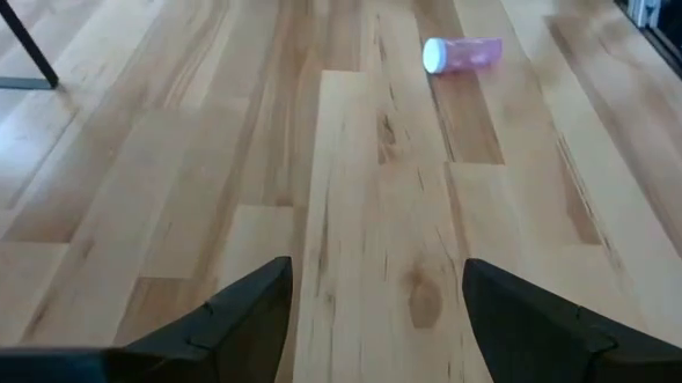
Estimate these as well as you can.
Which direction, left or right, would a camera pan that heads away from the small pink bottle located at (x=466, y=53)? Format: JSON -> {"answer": "left"}
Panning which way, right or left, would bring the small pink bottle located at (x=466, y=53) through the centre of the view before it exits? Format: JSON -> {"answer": "right"}
